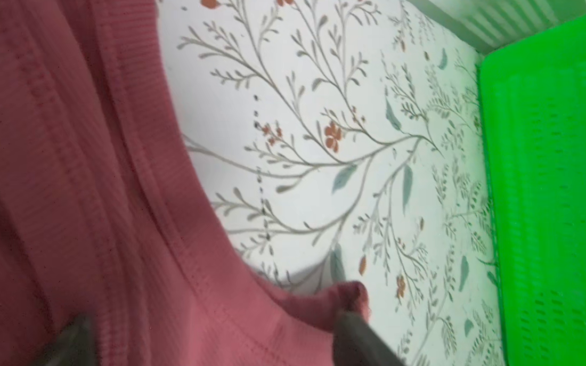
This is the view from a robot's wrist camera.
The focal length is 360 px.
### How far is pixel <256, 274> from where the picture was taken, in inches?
5.8 inches

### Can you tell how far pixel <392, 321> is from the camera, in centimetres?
23.1 centimetres

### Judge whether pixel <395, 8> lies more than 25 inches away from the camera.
no

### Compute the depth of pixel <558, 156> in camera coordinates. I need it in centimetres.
35.4 centimetres

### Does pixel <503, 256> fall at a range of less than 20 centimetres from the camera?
no

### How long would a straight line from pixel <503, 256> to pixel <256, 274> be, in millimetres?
318 millimetres

